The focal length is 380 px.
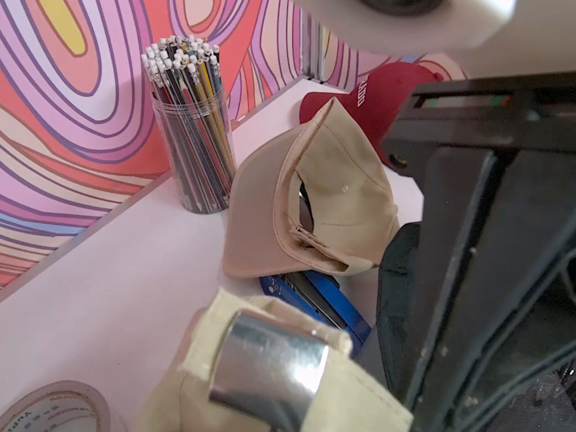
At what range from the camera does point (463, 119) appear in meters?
0.12

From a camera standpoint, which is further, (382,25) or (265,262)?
(265,262)

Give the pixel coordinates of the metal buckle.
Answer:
(266, 373)

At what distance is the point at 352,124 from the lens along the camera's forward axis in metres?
0.46

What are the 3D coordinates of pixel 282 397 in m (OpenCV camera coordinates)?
(-0.001, 0.037, 0.080)

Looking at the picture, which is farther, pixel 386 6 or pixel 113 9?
pixel 113 9

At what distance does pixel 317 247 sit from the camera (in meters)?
0.37

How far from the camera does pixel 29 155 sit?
1.444 ft

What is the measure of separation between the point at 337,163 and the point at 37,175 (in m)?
0.36

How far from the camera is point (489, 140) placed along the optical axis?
4.23 inches

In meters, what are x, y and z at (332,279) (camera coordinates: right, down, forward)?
(0.048, 0.065, 0.402)

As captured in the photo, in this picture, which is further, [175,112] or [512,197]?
[175,112]

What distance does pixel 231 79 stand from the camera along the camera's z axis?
0.66 m

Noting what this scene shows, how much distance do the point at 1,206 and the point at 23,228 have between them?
0.04 metres

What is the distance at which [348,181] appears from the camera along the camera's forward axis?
0.49m

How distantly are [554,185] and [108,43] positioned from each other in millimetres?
513

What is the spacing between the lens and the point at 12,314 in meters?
0.41

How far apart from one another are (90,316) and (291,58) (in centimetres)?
59.1
